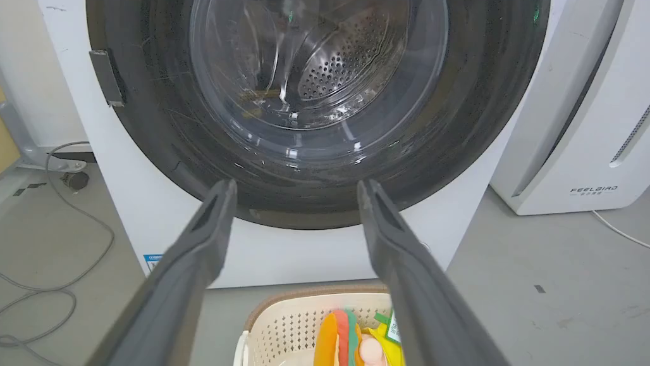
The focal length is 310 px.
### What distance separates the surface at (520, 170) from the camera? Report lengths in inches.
About 33.8 inches from the camera.

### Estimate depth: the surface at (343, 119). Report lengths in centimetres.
Somewhere near 46.6 centimetres.

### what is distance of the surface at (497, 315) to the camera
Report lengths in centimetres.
Somewhere near 65.4 centimetres.

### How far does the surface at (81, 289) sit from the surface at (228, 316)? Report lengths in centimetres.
Roughly 34.0 centimetres.

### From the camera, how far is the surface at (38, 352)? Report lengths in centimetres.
That's 51.9 centimetres.

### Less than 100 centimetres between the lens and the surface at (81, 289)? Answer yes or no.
yes

